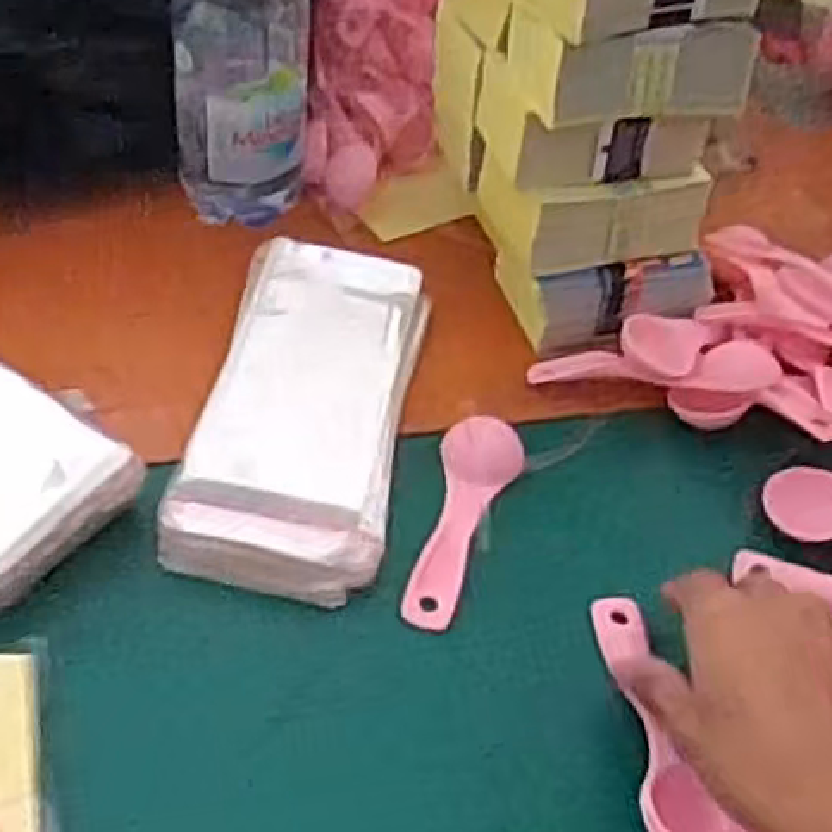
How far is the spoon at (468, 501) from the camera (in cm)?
49.2
